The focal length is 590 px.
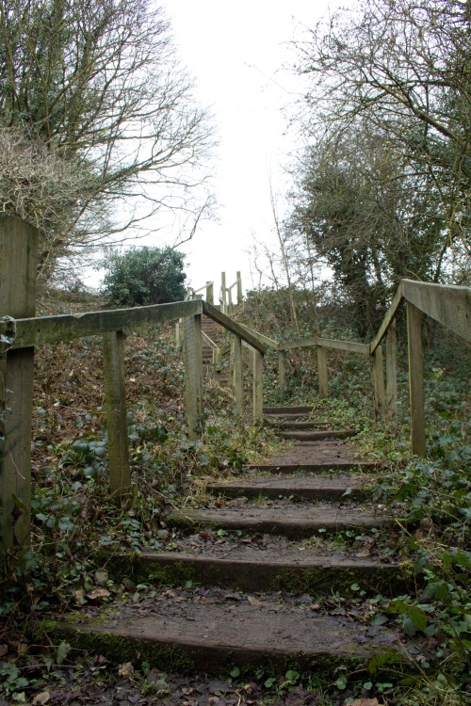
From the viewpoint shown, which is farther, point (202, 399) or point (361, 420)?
point (361, 420)

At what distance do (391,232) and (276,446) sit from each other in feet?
17.2

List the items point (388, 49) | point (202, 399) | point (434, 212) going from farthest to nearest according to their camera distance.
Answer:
1. point (434, 212)
2. point (388, 49)
3. point (202, 399)

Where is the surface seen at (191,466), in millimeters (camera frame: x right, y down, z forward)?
(-275, 714, 3725)

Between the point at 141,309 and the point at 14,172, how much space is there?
7110 mm

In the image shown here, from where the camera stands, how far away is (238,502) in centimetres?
353

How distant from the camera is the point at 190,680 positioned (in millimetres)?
2037

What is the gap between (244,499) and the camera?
3.55 metres

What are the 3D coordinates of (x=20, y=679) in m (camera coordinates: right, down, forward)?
(-0.70, 1.05, 1.91)

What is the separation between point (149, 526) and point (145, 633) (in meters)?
0.78

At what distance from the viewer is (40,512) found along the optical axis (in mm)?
2549

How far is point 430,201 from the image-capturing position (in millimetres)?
8648

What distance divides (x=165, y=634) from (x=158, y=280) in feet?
59.1

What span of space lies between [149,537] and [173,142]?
46.3 feet

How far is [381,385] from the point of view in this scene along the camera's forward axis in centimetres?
619

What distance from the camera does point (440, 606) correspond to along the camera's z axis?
204cm

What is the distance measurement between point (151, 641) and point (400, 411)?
3825 millimetres

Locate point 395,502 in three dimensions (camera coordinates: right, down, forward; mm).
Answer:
(814, 761, 3018)

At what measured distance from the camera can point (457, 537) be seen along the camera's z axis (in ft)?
7.82

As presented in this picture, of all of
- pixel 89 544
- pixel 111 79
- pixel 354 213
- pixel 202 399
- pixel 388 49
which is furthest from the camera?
pixel 111 79

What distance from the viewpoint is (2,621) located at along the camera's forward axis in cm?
211

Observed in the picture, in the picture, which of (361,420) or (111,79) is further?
(111,79)

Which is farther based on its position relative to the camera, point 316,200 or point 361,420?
point 316,200
